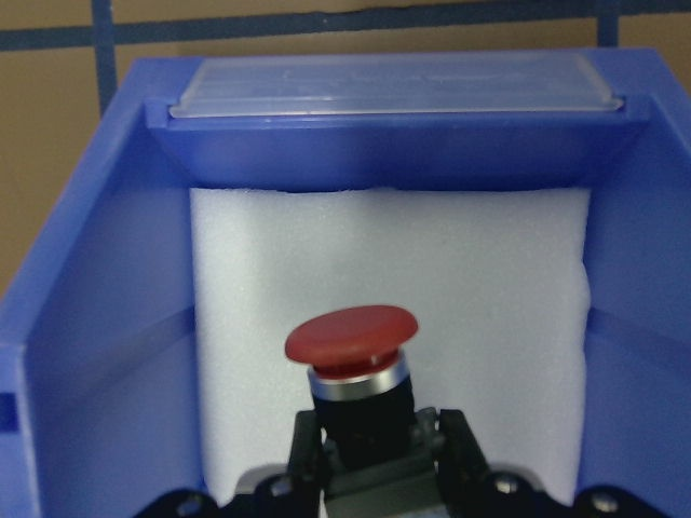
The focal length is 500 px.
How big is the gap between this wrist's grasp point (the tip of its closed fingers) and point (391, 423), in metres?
0.019

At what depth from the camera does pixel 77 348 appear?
0.456ft

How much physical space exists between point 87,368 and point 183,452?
3.34 inches

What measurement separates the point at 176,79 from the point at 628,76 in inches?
6.49

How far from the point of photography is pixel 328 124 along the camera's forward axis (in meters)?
0.178

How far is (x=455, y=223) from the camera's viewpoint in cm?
21.5

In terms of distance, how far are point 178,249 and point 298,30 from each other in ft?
0.390

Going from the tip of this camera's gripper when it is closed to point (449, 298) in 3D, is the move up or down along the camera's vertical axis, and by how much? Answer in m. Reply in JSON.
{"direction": "up", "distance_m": 0.041}

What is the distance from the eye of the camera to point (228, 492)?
0.763 feet

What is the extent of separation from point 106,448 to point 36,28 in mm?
207

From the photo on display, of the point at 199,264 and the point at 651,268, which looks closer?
the point at 651,268

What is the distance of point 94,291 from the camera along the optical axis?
14.7 centimetres

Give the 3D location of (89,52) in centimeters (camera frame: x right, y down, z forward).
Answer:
(-12.6, -10.1, 24.2)

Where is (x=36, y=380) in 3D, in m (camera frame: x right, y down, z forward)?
(-0.076, 0.029, 0.122)

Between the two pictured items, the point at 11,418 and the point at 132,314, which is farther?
the point at 132,314

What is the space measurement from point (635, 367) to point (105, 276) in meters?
0.184

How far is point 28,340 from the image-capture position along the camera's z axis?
0.119 m

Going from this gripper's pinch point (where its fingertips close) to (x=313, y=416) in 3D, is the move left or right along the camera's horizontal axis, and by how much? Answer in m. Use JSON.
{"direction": "left", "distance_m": 0.023}

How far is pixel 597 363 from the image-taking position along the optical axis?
209 millimetres

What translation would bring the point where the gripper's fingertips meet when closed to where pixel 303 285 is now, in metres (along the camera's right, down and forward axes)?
(-0.032, -0.047, 0.060)

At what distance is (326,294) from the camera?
221 mm

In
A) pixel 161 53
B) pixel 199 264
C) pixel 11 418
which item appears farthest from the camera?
pixel 161 53

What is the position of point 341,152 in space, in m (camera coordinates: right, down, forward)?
(-0.003, -0.042, 0.194)

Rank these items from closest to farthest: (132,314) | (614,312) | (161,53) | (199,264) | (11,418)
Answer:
(11,418) → (132,314) → (614,312) → (199,264) → (161,53)

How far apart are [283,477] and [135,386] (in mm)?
83

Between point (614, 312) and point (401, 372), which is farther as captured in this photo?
point (614, 312)

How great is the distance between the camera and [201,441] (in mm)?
230
